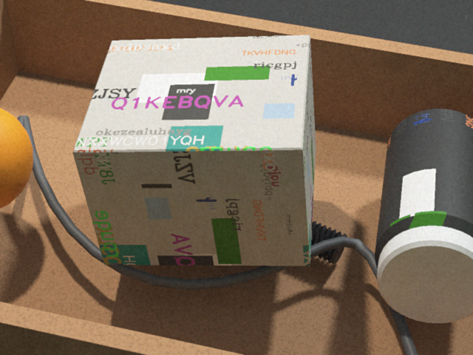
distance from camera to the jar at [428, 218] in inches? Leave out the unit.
18.2

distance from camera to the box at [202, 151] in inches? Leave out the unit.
17.3

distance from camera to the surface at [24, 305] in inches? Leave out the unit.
20.3

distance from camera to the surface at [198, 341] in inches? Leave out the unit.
19.8

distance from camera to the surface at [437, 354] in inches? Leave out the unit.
19.8

